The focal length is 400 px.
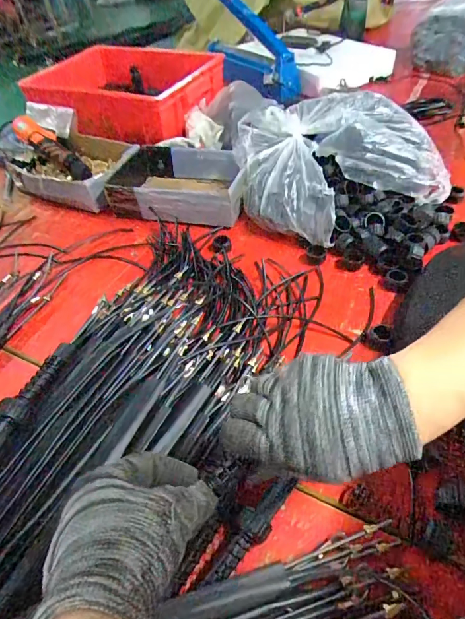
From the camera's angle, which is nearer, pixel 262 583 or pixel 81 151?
pixel 262 583

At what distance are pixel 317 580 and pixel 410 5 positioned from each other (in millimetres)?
2031

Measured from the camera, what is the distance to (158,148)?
32.19 inches

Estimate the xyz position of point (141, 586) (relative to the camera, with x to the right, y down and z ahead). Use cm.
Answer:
(-3.8, 11.6, 16.7)

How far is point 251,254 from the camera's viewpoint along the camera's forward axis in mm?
654

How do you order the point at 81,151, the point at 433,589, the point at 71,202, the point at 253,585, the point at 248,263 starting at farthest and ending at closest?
the point at 81,151
the point at 71,202
the point at 248,263
the point at 433,589
the point at 253,585

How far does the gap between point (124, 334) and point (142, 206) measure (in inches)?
13.42

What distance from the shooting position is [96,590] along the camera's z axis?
0.156 m

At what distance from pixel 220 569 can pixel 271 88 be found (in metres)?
1.100

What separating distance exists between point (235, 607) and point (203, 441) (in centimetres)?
15.4

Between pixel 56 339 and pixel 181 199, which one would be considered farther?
pixel 181 199

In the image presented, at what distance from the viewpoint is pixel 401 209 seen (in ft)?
2.118

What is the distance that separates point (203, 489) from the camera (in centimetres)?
25.3

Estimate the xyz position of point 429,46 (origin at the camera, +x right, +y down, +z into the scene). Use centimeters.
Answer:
(53.6, -71.6, 108.4)

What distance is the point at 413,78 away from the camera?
3.591 feet

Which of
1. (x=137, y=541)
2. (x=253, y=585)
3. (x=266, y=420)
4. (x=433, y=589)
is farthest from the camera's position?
(x=433, y=589)

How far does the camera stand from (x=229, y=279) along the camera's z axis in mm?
601

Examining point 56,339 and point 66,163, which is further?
point 66,163

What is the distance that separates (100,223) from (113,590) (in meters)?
0.694

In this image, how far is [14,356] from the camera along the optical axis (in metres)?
0.548

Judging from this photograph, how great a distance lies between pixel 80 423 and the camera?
406 millimetres

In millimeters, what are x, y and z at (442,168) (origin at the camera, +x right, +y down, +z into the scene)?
(365, -245, 693)

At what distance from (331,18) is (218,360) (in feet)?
4.236
